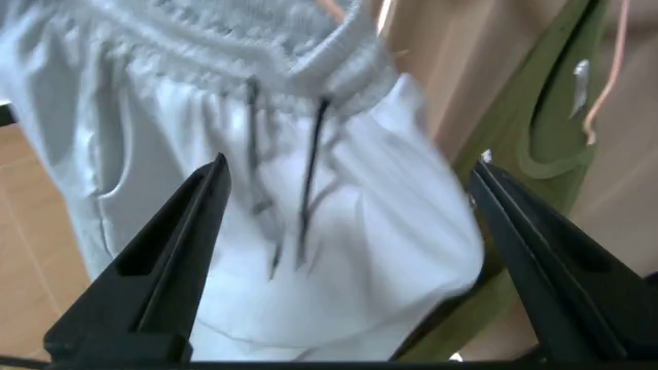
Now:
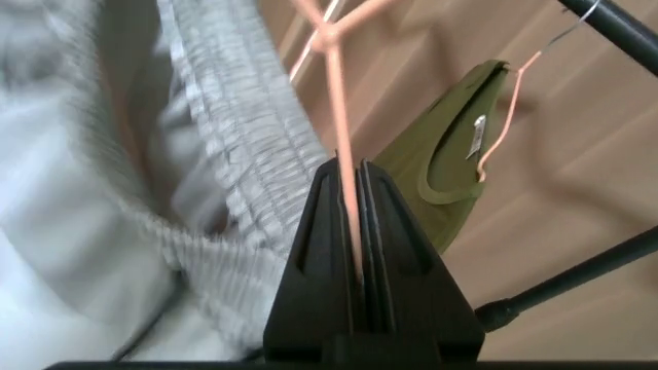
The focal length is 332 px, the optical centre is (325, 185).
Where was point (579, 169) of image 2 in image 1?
out of view
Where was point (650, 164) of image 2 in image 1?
out of view
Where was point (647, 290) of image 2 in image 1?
out of view
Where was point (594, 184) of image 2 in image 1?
out of view
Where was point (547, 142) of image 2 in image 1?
out of view
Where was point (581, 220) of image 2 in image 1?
out of view
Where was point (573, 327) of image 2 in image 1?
out of view
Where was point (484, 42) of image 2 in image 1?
out of view
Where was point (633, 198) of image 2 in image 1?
out of view
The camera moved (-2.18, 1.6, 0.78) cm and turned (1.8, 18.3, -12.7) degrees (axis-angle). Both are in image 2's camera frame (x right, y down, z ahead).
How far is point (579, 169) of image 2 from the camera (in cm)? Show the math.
Same point in image 1: out of view, so can't triangulate
Estimated depth ≈ 46.6 cm
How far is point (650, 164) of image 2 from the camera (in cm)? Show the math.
Same point in image 1: out of view, so can't triangulate
Estimated depth ≈ 42.4 cm
